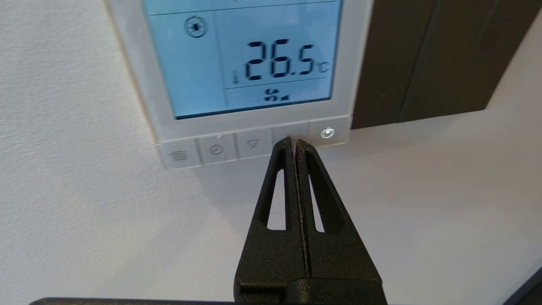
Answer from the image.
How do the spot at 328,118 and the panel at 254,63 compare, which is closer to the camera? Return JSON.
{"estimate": "panel at 254,63"}
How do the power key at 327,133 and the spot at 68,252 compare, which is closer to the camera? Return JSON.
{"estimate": "power key at 327,133"}
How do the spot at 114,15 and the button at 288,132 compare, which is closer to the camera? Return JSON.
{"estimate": "spot at 114,15"}
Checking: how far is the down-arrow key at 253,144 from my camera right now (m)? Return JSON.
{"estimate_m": 0.124}
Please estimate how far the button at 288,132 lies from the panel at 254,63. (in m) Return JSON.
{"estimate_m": 0.034}
